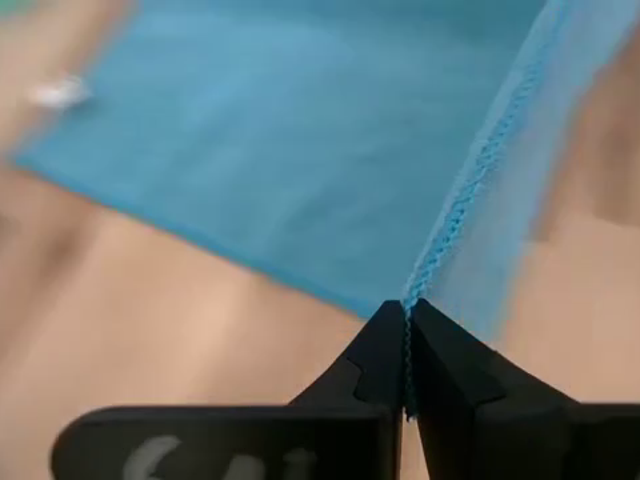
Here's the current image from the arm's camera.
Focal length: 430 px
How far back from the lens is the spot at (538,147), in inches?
Looks like 8.7 inches.
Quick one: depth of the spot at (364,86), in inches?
Roughly 9.5 inches from the viewpoint.
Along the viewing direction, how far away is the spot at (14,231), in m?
Its depth is about 0.240 meters.
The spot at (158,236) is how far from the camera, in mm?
Depth: 230 millimeters.
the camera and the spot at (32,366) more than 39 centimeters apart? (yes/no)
No
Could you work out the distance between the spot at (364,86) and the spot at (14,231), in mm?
About 202 millimeters, straight-line.
